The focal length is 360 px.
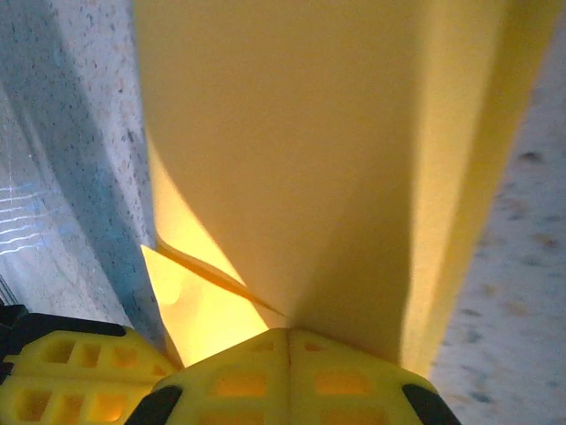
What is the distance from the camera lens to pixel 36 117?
0.21 meters

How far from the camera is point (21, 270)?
375 mm

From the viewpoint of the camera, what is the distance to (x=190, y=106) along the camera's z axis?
10.1cm

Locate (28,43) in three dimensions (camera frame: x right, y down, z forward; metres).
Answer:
(-0.133, -0.088, 0.186)

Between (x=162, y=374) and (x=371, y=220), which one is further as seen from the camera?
(x=162, y=374)

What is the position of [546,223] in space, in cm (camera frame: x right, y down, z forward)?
(3.8, 0.2, 5.0)

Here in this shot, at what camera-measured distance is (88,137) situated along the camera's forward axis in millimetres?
159

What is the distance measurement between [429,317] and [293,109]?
0.162 ft

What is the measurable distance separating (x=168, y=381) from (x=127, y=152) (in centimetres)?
9.7

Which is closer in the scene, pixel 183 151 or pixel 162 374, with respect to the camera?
pixel 183 151

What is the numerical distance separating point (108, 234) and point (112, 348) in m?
0.06

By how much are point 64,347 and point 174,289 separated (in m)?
0.05

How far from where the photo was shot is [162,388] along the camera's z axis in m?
0.06

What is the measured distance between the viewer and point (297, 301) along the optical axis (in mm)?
90

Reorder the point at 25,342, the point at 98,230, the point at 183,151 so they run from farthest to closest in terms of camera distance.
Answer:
the point at 98,230, the point at 25,342, the point at 183,151

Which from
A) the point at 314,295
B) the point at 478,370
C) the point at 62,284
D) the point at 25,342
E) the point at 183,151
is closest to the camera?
the point at 478,370

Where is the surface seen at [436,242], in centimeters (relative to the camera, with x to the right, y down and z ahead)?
(2.7, 0.5, 6.1)

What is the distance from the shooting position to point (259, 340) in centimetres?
8.2

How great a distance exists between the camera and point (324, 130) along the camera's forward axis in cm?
7.1

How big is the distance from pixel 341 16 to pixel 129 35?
0.08 m

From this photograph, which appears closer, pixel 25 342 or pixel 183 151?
pixel 183 151

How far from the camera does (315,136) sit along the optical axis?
0.241 ft

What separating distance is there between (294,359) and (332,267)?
0.02 meters
